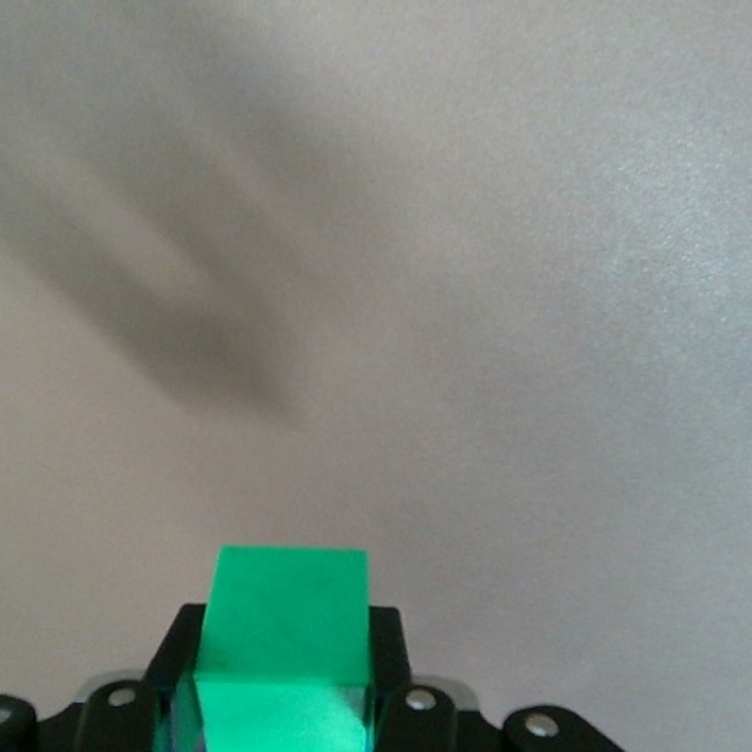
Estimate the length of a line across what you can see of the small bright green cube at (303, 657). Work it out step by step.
Real size ≈ 3.4 cm
Edges: (198, 657), (369, 657)
Size in pixels = 369 − 198 = 171 px
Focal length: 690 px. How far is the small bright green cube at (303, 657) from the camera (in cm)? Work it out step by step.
Distance = focal length × real size / size in pixels = 690 × 3.4 / 171 = 13.7 cm
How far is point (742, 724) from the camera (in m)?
0.279
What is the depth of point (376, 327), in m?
0.204
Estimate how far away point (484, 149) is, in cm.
17.1
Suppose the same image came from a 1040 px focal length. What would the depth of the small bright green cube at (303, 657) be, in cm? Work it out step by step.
Distance = focal length × real size / size in pixels = 1040 × 3.4 / 171 = 20.7 cm
